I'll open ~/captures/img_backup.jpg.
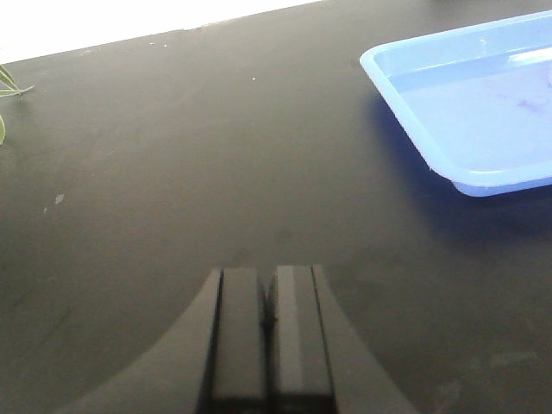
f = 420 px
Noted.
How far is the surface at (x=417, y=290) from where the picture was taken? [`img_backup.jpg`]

25.0 cm

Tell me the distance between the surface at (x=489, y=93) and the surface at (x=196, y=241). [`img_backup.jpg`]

30.2 cm

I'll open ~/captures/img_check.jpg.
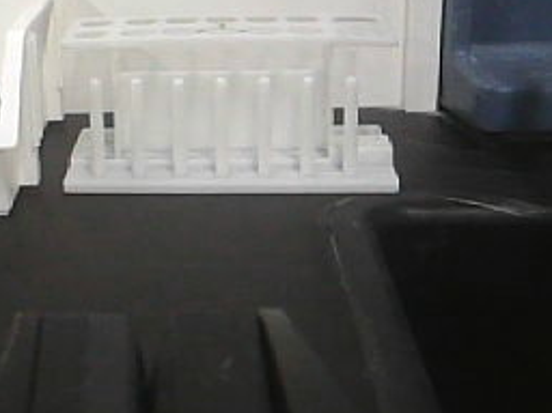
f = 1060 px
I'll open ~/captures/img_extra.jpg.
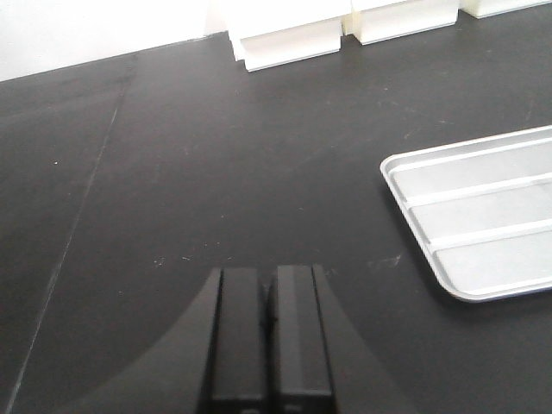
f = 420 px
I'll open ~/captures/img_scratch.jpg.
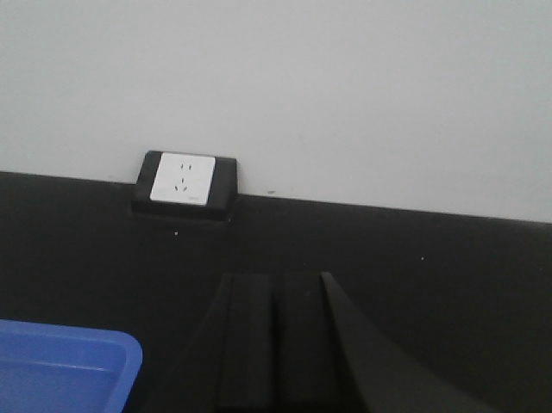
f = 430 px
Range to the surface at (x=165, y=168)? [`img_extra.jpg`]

42.1 cm

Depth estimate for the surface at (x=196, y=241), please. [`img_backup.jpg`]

31.8 cm

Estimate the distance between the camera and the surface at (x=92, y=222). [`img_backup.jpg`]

36.2 cm

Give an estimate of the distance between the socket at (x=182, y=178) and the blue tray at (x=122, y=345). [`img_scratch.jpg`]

30.5 cm

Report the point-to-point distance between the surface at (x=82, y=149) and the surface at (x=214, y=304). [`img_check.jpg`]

22.4 cm

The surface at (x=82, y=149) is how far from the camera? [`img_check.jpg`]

74.1 cm

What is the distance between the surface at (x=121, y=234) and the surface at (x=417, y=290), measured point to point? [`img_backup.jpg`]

22.6 cm

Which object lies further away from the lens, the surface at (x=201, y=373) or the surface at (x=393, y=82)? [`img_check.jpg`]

The surface at (x=393, y=82)

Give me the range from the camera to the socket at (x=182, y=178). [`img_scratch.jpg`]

66.1 cm

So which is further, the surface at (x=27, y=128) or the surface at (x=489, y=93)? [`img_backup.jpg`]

The surface at (x=27, y=128)

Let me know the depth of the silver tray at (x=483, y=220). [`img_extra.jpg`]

28.9 cm

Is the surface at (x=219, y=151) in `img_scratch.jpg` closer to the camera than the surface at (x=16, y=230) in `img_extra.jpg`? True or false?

False

